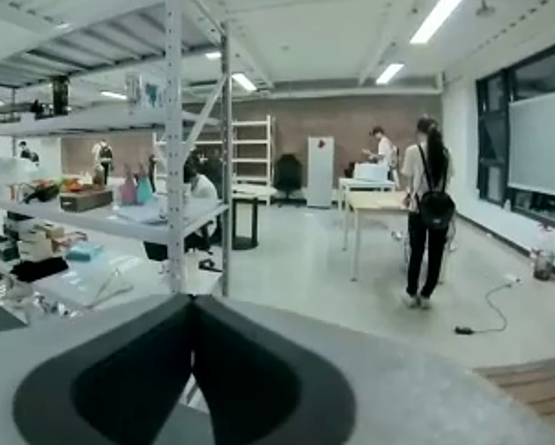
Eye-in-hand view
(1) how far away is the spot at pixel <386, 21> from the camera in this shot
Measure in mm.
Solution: 2912 millimeters
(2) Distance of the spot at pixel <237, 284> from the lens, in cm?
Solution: 283.9 centimeters
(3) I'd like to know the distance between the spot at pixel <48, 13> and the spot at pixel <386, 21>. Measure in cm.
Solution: 401.9 centimeters
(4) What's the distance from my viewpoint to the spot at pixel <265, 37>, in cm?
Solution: 336.0 centimeters
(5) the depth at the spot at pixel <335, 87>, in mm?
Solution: 5337 millimeters
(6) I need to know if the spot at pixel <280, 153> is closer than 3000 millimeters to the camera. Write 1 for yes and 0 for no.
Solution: 0
